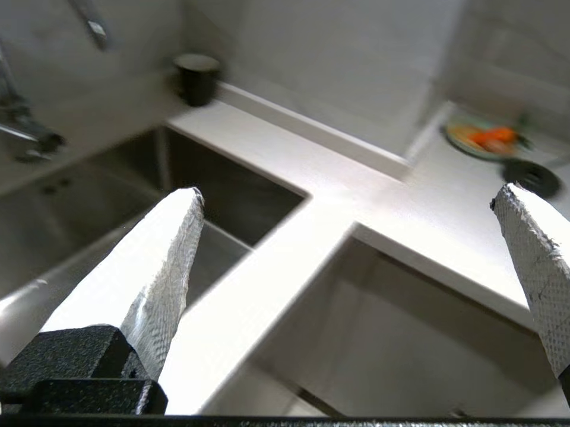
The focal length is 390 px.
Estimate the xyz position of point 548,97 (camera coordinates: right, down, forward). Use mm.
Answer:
(659, -291, 913)

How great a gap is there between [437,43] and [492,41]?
1.339ft

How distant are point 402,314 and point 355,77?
1.574ft

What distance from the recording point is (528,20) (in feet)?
2.786

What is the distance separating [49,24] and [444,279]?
808mm

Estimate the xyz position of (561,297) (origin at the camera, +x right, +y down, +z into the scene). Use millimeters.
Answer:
(61, 19, 80)

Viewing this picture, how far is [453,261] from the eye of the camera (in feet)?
2.073

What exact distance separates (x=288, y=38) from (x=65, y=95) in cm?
45.0

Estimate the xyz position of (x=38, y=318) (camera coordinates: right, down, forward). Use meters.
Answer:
(-0.440, 0.189, 0.724)

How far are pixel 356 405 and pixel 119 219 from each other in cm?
80.5

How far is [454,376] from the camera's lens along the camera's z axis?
2.563ft

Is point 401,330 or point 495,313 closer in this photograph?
point 495,313

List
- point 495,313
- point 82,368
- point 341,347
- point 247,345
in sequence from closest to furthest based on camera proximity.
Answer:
1. point 82,368
2. point 247,345
3. point 495,313
4. point 341,347

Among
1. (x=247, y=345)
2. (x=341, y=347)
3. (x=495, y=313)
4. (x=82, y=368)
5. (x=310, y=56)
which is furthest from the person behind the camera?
(x=341, y=347)

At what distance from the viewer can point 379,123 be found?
77.3 centimetres

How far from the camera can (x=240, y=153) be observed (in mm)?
796

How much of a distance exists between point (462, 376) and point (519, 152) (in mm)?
558

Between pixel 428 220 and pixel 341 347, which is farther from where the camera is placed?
pixel 341 347

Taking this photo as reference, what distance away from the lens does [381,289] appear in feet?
2.486

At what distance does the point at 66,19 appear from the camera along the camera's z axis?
0.714m

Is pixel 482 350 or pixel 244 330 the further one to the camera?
pixel 482 350

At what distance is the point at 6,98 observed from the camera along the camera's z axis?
2.151 ft

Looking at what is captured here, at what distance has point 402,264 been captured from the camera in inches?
27.16
